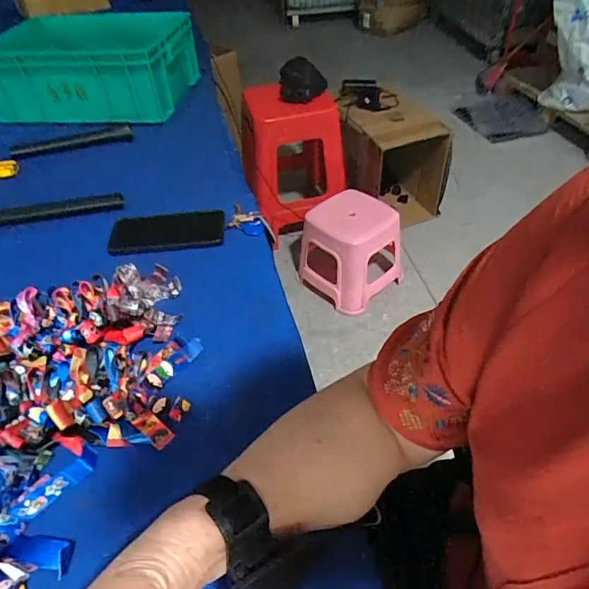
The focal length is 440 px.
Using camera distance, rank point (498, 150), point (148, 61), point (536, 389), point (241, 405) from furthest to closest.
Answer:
1. point (498, 150)
2. point (148, 61)
3. point (241, 405)
4. point (536, 389)

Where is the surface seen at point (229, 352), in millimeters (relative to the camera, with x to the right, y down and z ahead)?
(-74, 66, 505)

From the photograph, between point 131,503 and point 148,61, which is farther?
point 148,61

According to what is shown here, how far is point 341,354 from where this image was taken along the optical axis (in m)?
1.372

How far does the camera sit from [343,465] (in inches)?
13.89

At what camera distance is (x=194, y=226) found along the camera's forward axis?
24.94 inches

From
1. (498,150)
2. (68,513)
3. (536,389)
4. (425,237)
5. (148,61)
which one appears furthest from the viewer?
(498,150)

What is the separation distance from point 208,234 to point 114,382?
0.859 feet

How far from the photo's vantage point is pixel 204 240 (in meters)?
0.634

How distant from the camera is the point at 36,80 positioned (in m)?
0.871

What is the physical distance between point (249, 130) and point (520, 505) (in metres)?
1.306

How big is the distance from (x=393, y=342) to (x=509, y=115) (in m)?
2.332

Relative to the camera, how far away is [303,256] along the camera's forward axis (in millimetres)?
1506

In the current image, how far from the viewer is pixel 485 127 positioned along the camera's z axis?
87.70 inches

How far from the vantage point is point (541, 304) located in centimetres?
24.4

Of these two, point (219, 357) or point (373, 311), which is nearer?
point (219, 357)

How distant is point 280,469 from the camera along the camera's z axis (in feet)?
1.076

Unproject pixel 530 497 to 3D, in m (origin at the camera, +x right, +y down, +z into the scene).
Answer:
(0.133, 0.115, 0.250)

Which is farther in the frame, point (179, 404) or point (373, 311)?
point (373, 311)

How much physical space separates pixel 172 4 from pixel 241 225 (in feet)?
4.453

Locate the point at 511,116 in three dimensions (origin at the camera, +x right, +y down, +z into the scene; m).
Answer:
(1.101, -0.900, 2.245)

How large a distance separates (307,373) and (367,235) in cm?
90.8

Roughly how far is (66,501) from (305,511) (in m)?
0.226
